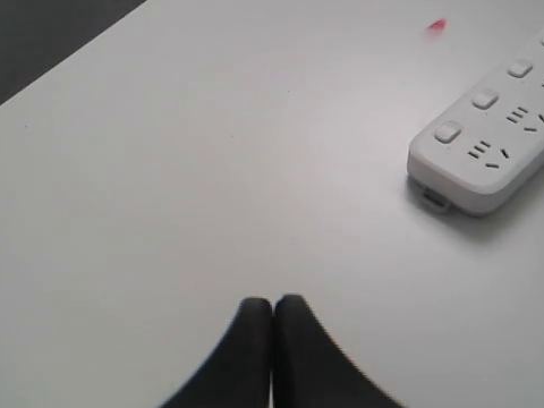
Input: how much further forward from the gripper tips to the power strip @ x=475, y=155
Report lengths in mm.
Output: Approximately 260 millimetres
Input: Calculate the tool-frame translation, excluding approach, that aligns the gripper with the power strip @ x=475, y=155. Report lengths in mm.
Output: Right: 136 millimetres; down: 25 millimetres
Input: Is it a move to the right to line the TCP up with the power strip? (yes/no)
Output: Yes
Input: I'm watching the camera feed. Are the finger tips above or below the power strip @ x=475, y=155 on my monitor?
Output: Below
